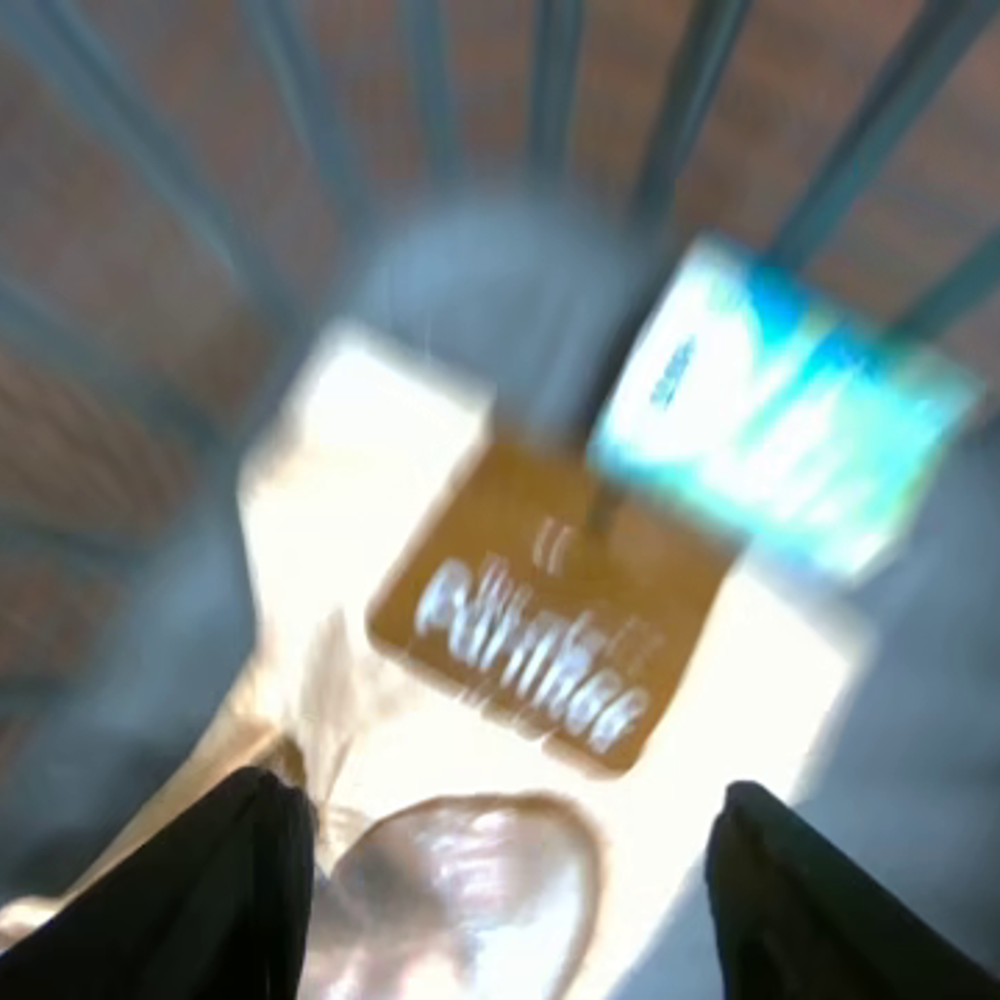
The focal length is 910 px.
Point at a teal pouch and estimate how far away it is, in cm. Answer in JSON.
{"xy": [790, 418], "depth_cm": 22.1}
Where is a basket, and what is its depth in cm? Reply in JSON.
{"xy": [915, 115], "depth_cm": 15.5}
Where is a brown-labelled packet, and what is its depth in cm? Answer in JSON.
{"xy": [554, 654], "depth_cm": 21.6}
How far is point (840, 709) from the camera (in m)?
0.233
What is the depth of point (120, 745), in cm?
23.4
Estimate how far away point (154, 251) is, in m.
0.171
